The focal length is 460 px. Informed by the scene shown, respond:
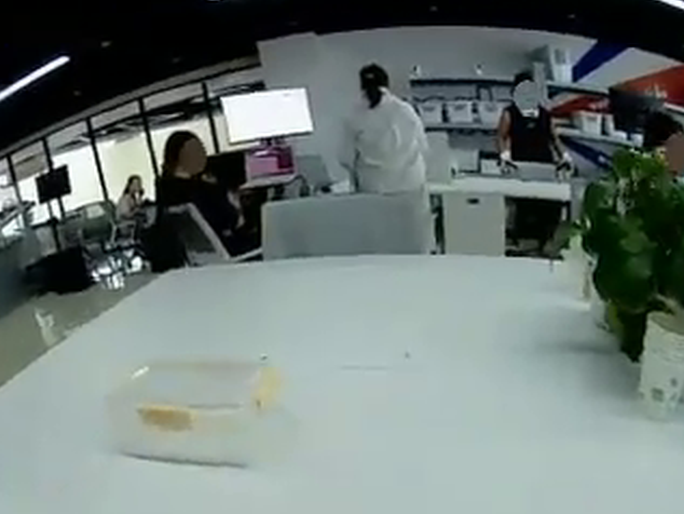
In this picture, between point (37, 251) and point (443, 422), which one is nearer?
point (443, 422)

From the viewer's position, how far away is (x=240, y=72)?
5.50 m

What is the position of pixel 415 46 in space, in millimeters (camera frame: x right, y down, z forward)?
(966, -2484, 4882)

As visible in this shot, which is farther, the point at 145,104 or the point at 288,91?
the point at 145,104

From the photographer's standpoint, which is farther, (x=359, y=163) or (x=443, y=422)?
(x=359, y=163)

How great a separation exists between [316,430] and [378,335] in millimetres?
261

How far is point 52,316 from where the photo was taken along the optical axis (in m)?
3.71

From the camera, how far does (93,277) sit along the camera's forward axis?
4.82 meters

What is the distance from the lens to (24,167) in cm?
512.9

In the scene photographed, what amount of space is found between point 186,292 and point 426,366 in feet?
2.22

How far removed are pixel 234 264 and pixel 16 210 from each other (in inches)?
193.51

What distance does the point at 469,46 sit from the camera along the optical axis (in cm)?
477.1

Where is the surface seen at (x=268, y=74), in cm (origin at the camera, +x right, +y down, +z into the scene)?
(-72.3, -222.8, 513.6)

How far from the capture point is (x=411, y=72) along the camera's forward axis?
16.210 ft

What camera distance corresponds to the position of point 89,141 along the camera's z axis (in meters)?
5.42

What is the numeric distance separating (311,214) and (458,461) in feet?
3.08

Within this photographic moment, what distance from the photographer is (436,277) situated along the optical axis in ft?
3.30
